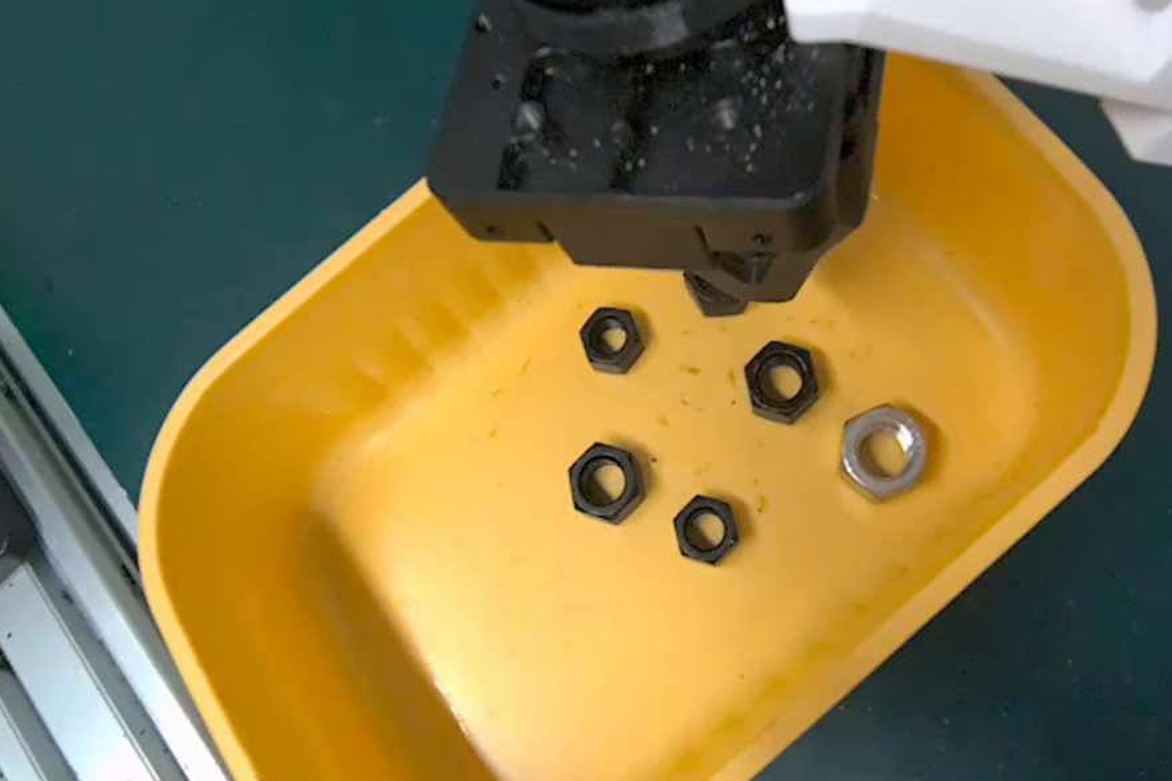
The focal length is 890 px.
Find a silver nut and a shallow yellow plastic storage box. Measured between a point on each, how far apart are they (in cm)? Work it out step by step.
Silver nut: at (892, 426), depth ≈ 26.8 cm
Shallow yellow plastic storage box: at (487, 691), depth ≈ 27.3 cm
Difference in the image plane ≈ 14.4 cm
Depth difference = 27.3 - 26.8 = 0.5 cm
Straight-line distance = √(difference in the image plane² + depth difference²) = √(14.4² + 0.5²) = 14.4 cm
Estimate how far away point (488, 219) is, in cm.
15.8
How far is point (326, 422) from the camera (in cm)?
28.2
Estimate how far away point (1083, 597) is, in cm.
25.8
